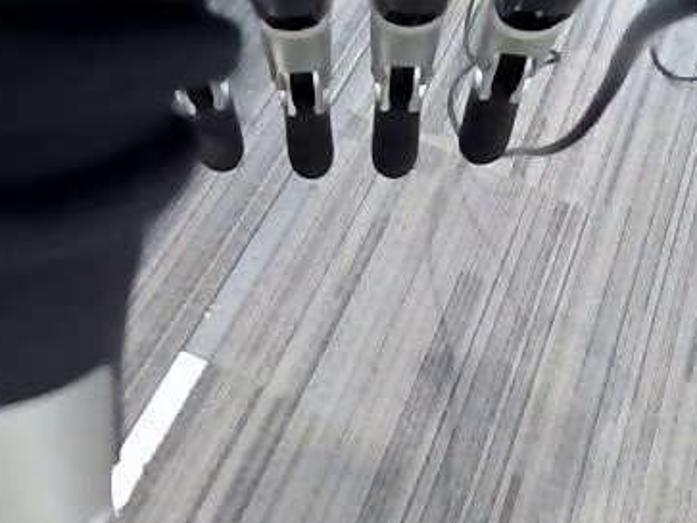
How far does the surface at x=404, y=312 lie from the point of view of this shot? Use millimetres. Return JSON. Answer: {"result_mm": 622}
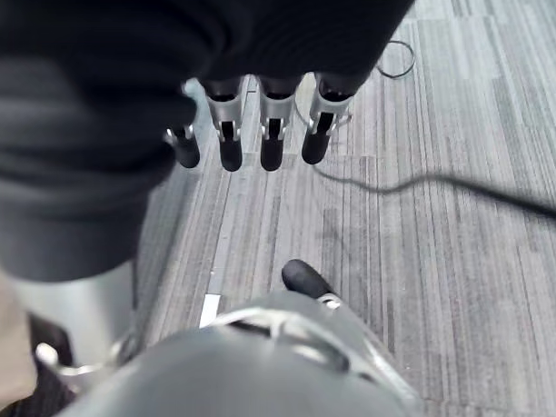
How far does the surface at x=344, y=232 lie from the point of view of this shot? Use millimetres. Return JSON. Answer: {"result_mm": 575}
